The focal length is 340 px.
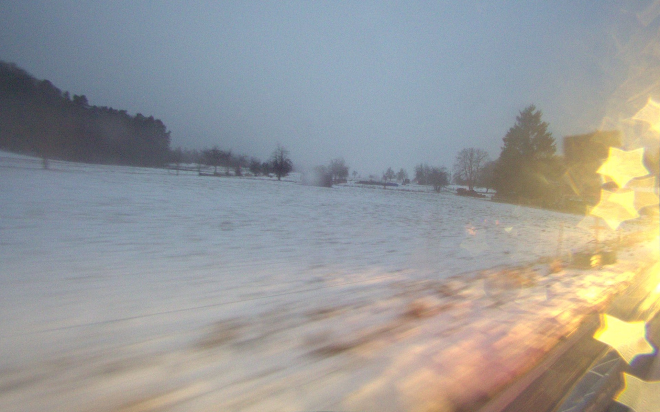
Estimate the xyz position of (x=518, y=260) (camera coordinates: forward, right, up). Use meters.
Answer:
(9.94, 5.63, -1.63)

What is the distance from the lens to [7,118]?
129 ft

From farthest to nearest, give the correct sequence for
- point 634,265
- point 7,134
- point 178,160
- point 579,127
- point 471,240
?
1. point 178,160
2. point 7,134
3. point 471,240
4. point 579,127
5. point 634,265

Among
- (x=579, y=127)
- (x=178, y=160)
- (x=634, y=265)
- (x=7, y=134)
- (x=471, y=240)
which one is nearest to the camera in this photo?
(x=634, y=265)

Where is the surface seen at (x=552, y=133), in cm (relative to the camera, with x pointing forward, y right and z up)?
(6196, 4117, 1208)

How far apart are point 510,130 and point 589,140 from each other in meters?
64.4

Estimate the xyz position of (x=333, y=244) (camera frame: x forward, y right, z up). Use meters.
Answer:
(9.84, 0.24, -1.18)

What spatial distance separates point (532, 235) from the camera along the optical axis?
1690 centimetres

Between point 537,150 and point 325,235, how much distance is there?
211 feet

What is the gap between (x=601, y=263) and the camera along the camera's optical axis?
27.5 feet

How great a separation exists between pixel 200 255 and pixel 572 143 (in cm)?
1014

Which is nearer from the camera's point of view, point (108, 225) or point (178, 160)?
point (108, 225)

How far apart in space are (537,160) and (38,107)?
75787mm

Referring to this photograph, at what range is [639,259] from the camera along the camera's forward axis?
30.6 ft

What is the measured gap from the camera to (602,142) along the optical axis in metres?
8.97

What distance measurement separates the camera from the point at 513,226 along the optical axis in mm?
20920

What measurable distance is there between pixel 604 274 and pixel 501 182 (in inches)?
2589

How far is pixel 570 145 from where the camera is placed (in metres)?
9.52

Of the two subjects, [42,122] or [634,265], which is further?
[42,122]

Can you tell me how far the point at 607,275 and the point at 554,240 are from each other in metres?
9.52

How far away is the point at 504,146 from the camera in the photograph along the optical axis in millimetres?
65377

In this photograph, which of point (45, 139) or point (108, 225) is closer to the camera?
point (108, 225)

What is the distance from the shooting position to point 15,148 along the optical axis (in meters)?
38.0
